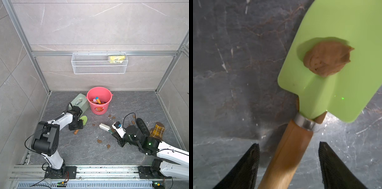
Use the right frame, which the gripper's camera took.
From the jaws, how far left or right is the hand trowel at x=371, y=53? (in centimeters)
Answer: Best guess: 6.4 centimeters right.
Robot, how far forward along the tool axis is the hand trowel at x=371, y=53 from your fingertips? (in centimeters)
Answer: Roughly 2.3 centimeters.
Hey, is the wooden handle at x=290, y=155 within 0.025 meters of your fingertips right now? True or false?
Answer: true
